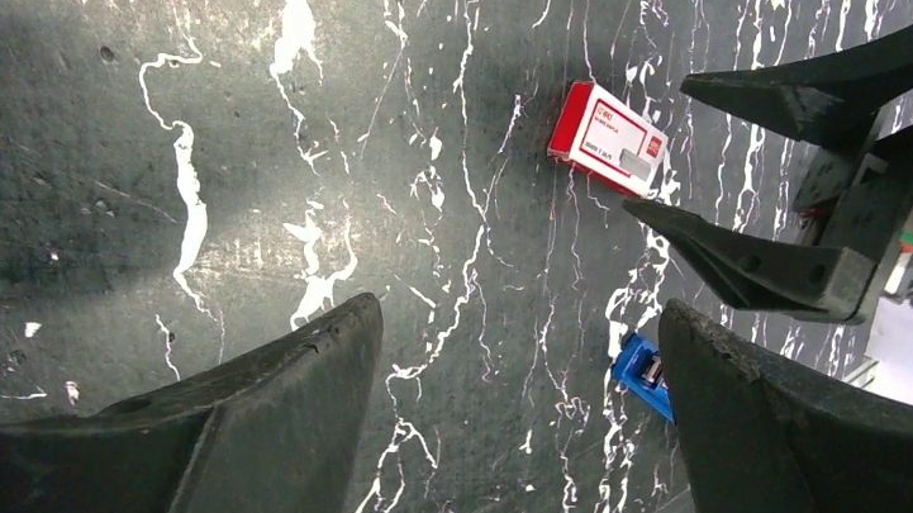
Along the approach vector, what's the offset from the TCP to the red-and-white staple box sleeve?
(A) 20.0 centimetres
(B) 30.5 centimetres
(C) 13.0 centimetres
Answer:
(C)
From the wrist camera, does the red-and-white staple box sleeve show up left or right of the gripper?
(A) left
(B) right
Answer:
(B)
